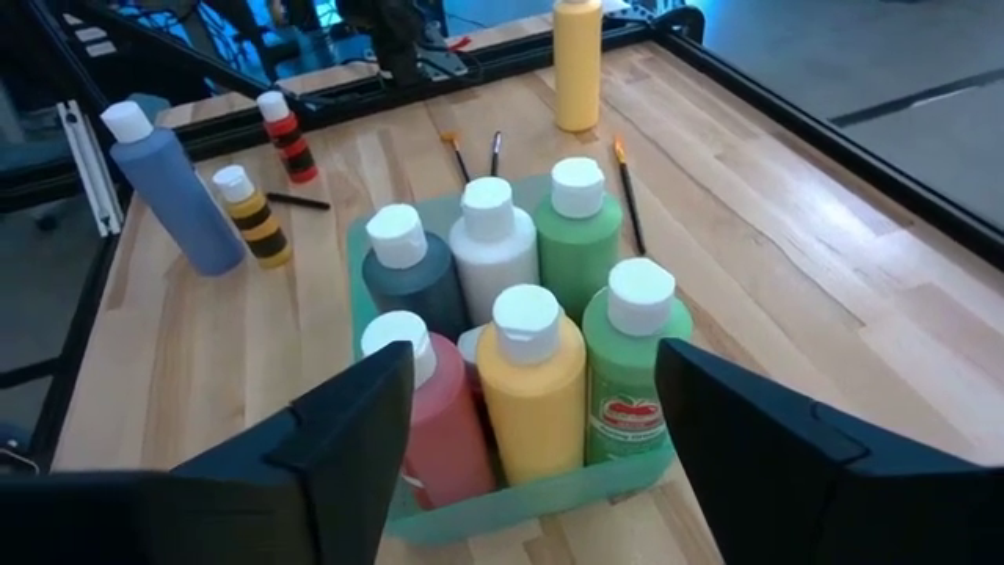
Q1. Once the photo is flipped left to right, which side of the frame holds the purple bottle at (148,151), left or right?
A1. right

Q2. If your eyes travel down the frame, which of the red bottle at (447,470) or the purple bottle at (148,151) is the final one they meet?
A2. the red bottle

Q3. Along the image's horizontal, which way should someone push the purple bottle at (148,151) to move it toward the red bottle at (447,470), left or right?
A3. right

Q4. Passing an item from the spot of the red bottle at (447,470) to the spot of the white cap at (643,283), which image direction does it move: right or left?
A4. right

Q5. Would making a life-size cutout of the white cap at (643,283) as large as the purple bottle at (148,151) really is require scaling it up?
A5. yes

Q6. If the true camera distance of the white cap at (643,283) were mistakenly recorded as the distance of the purple bottle at (148,151), would the recorded value for the purple bottle at (148,151) be too low or too high?
A6. too low

